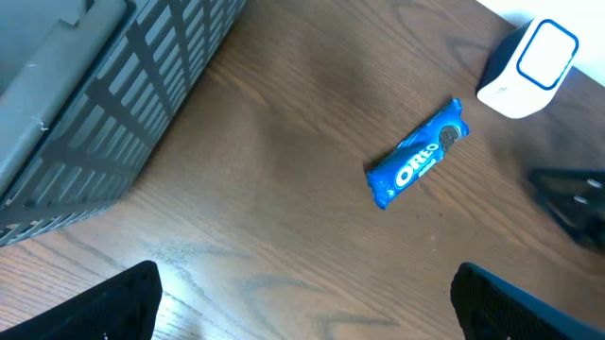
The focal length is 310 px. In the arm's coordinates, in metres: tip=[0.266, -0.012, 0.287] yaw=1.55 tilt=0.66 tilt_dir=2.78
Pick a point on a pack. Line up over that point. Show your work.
Pack: pixel (419, 154)
Spot straight below the gripper: (242, 233)
Error right in the image: about 0.225 m
Error up in the image: about 0.106 m
Image right, in the arm's axes = (cos(yaw), sin(yaw)) = (cos(1.55), sin(1.55)) = (0.021, 1.000)
Image up, in the arm's axes = (-sin(yaw), cos(yaw)) = (-1.000, 0.021)
Move = error right * image right + error up * image up = 0.225 * (0.021, 1.000) + 0.106 * (-1.000, 0.021) = (-0.101, 0.227) m
Target = tip + move = (0.266, -0.012) + (-0.101, 0.227) = (0.165, 0.215) m
Distance to move = sqrt((-0.101)^2 + 0.227^2) = 0.248 m
Already lined up (within 0.02 m)? 0.248 >= 0.02, so no
